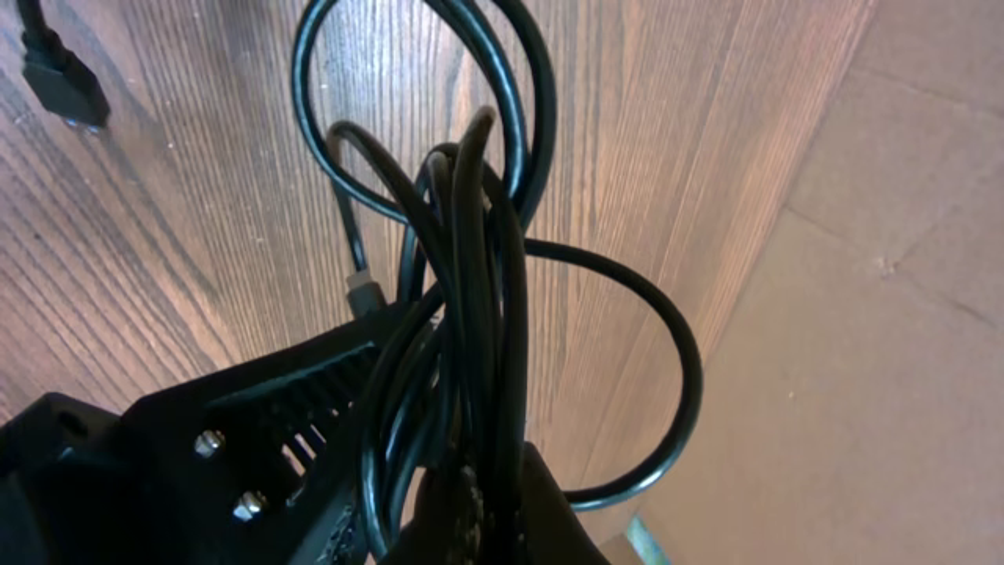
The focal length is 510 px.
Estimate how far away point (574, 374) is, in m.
0.553
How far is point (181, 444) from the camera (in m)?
0.126
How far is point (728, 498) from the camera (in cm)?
73.2
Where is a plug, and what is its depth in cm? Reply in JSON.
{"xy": [60, 79], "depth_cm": 21.2}
